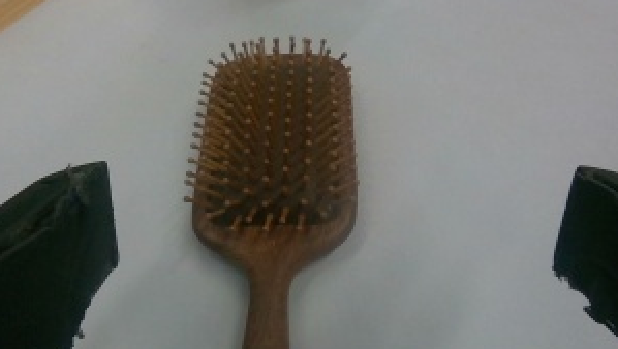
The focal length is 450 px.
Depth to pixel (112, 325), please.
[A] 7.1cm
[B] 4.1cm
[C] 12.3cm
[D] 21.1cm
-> D
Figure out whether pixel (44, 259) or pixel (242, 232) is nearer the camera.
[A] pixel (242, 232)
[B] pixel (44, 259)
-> B
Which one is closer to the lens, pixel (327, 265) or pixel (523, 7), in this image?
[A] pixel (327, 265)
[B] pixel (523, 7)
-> A
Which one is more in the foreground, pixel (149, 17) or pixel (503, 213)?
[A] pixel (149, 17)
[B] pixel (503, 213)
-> B
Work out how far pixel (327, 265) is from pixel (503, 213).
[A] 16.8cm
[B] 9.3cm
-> B
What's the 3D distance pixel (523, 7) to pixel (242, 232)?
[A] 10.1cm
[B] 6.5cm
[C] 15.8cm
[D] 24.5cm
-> D
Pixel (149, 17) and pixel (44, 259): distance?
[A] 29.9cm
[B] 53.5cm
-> A
